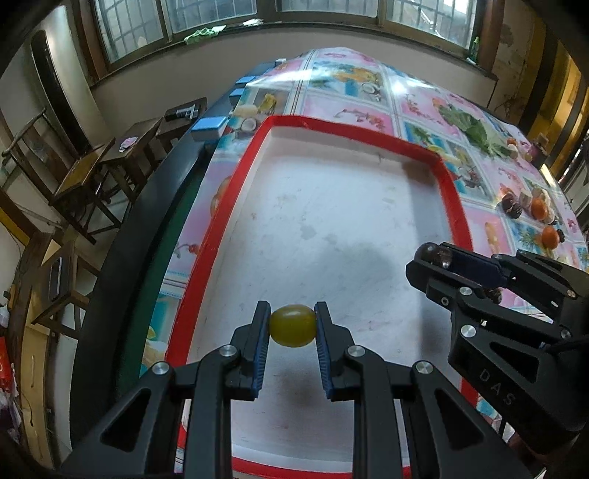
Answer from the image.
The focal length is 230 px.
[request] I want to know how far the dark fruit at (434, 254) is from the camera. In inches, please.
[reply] The camera is separated from the dark fruit at (434, 254) by 4.7 in.
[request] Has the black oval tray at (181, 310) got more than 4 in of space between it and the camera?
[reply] This image doesn't seem to have a black oval tray in it.
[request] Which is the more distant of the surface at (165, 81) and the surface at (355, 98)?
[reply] Comparing the surface at (165, 81) with the surface at (355, 98), the object at greater depth is the surface at (165, 81).
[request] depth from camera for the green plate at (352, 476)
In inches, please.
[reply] I don't see any green plate in this image.
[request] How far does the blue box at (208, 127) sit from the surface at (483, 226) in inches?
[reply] The surface at (483, 226) and the blue box at (208, 127) are 13.2 in apart.
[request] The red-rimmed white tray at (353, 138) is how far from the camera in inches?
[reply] Along the camera's viewing axis, the red-rimmed white tray at (353, 138) is 8.4 in out.
